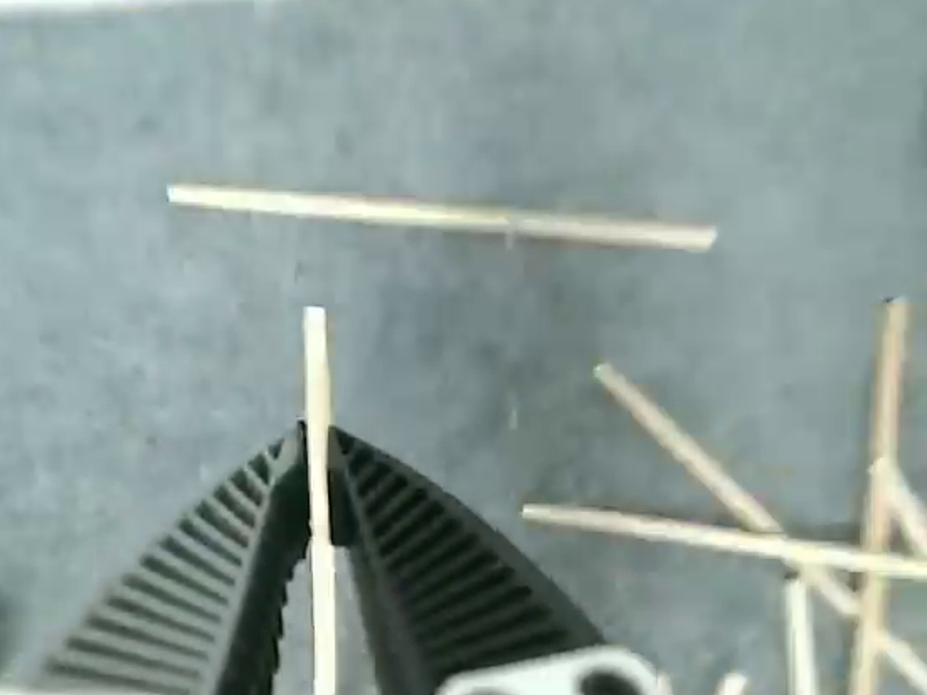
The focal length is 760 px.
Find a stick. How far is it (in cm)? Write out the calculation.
Position in the image: (318, 206)
Edges: (168, 192), (713, 241)
Size in pixels = √((713 − 168)² + (241 − 192)²) = 547 px
True size ≈ 19.4 cm
Distance from the camera = focal length × true size / size in pixels = 760 × 19.4 / 547 = 27.0 cm
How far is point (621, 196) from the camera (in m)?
0.270
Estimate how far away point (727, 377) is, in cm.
25.3
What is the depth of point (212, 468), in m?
0.250
